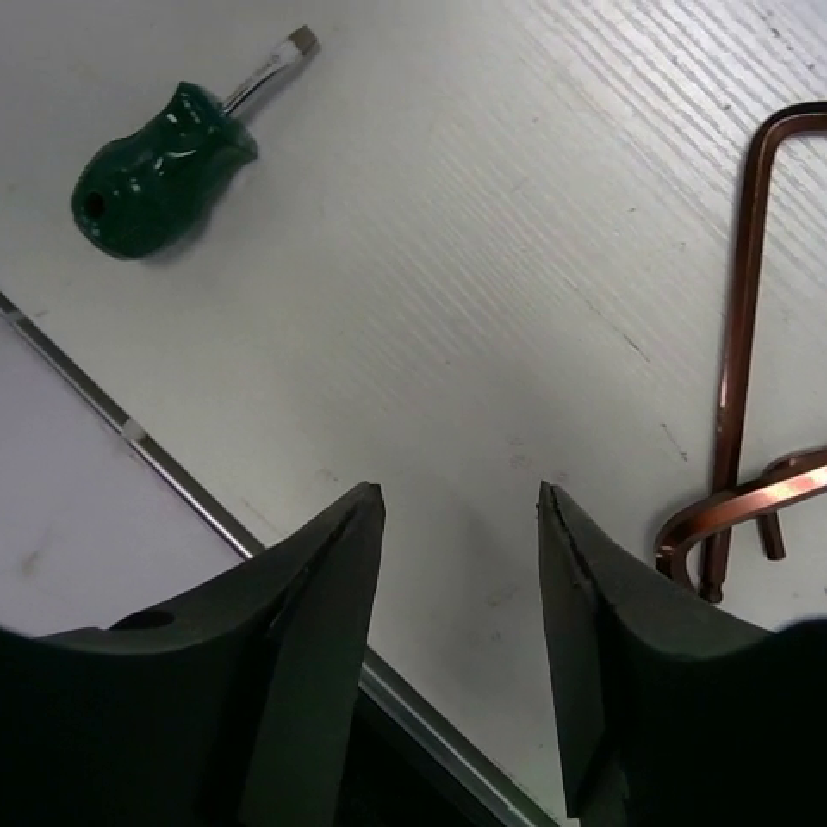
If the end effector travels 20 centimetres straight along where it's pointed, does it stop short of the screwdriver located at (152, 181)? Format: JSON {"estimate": false}
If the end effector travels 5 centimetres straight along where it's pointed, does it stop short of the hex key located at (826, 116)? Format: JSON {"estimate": true}
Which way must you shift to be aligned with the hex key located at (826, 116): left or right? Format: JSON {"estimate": "right"}
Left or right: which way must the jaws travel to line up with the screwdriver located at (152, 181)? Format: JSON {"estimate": "left"}
